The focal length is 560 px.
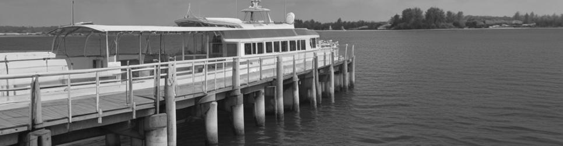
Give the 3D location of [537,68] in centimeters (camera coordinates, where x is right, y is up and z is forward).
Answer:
(2086, 40, 4591)

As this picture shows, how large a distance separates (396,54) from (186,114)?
5101 centimetres

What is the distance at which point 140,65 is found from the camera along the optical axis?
47.1 ft

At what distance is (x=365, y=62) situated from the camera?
55125mm

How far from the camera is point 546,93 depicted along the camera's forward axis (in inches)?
1240

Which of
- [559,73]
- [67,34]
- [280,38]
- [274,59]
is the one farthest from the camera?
[559,73]

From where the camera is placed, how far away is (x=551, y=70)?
43.2 m

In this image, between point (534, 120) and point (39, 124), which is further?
point (534, 120)

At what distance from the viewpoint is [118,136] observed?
18.1m

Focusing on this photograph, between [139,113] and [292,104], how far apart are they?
1201 centimetres

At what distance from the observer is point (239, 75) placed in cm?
1877

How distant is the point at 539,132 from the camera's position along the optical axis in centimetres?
2228

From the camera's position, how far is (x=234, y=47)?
26531 mm

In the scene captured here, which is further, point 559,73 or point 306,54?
point 559,73

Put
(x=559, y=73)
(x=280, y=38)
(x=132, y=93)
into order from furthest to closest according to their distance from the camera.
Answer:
(x=559, y=73), (x=280, y=38), (x=132, y=93)

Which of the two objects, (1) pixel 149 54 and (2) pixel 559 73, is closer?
(1) pixel 149 54

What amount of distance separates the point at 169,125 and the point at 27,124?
4030 mm

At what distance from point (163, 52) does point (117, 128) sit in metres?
11.2

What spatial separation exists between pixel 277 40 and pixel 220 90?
39.2ft

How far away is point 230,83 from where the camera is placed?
1948 cm

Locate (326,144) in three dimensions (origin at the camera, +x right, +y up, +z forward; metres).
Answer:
(1.64, -2.63, 20.70)

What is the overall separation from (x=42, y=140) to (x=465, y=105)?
72.7 feet

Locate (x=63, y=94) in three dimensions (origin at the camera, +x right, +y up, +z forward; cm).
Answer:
(-628, -63, 1617)
